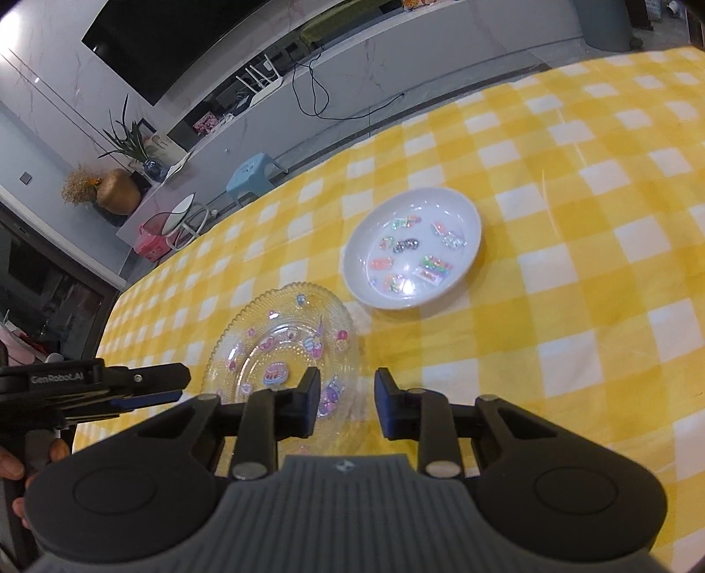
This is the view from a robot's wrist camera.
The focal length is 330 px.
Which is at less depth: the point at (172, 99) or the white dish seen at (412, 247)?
the white dish seen at (412, 247)
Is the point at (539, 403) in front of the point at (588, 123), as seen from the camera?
yes
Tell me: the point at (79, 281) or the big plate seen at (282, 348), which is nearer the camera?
the big plate seen at (282, 348)
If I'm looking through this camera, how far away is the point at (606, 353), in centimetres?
11.6 cm
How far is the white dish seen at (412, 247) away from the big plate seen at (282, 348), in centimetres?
11.4 cm
